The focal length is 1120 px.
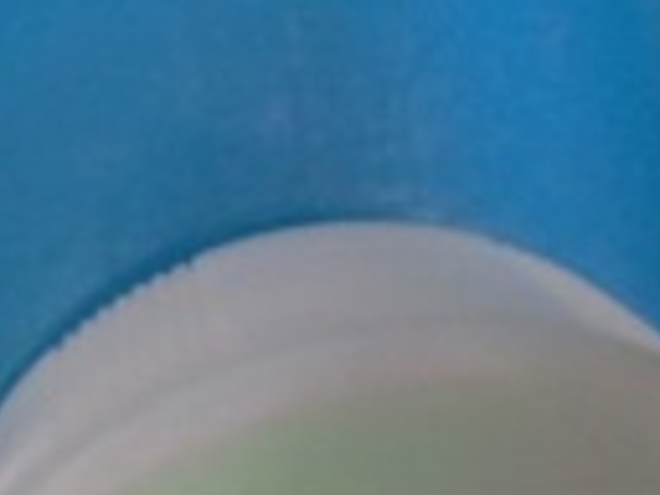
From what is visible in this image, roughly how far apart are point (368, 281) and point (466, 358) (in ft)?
0.03

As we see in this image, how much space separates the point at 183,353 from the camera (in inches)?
2.79

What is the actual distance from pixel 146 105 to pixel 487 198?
0.088 feet

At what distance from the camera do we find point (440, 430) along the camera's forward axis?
6.3 centimetres

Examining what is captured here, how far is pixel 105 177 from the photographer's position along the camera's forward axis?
0.09 metres

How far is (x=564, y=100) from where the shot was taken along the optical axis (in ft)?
0.31

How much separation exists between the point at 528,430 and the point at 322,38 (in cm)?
3.8

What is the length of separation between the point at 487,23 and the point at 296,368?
0.133 ft

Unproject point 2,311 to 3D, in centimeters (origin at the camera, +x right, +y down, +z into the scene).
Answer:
(-2.5, 0.5, 8.3)

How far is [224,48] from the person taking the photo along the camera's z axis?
87 mm

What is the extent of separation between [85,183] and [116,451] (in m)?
0.03

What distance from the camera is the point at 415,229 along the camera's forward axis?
0.08 m

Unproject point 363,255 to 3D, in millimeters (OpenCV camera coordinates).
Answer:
(2, 0, 79)

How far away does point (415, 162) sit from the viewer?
8.8cm

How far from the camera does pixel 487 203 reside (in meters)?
0.09

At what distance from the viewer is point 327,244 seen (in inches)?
3.15

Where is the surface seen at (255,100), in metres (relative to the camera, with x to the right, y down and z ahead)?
(-0.006, -0.011, 0.086)

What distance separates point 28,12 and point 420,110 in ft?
0.11
